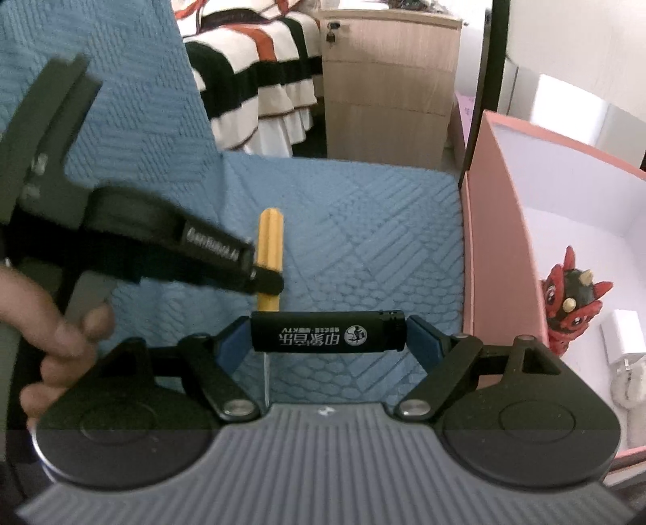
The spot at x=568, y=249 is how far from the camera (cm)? 17.5 cm
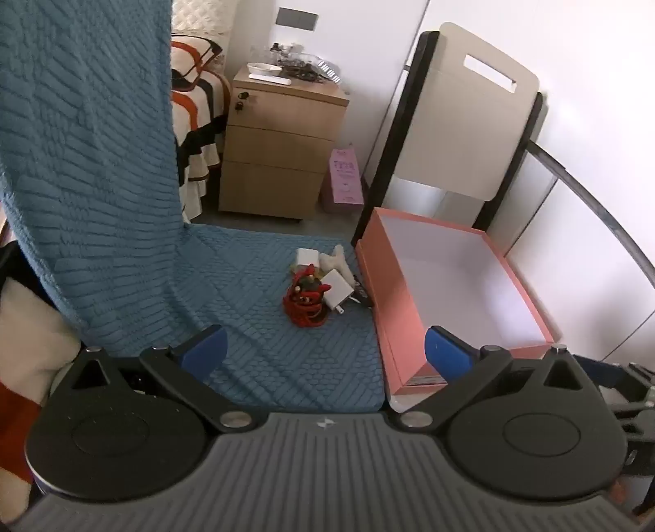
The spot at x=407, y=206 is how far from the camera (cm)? 121.7 cm
